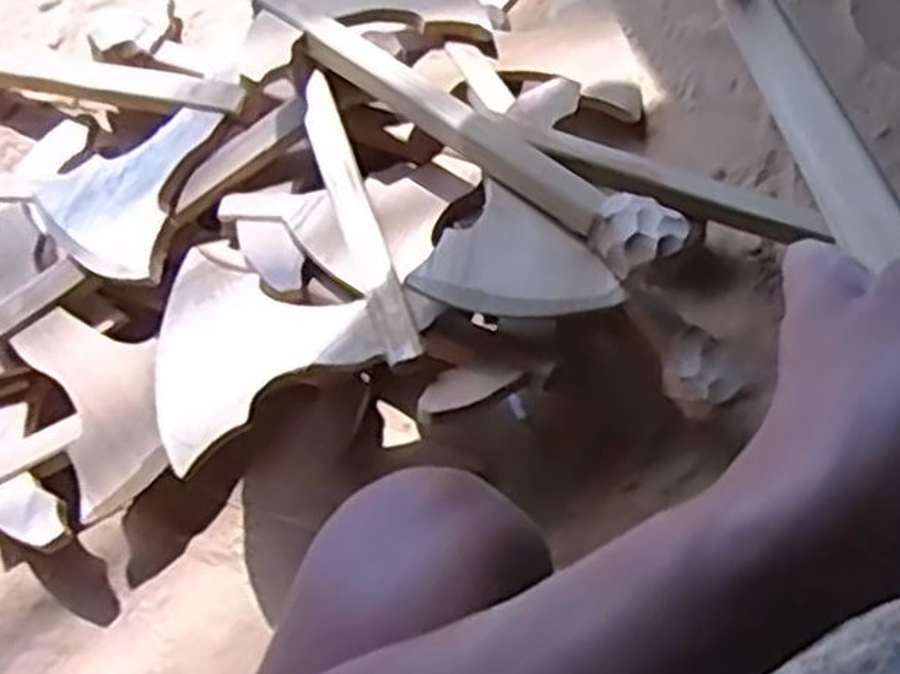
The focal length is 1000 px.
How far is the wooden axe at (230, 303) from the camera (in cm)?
71.1
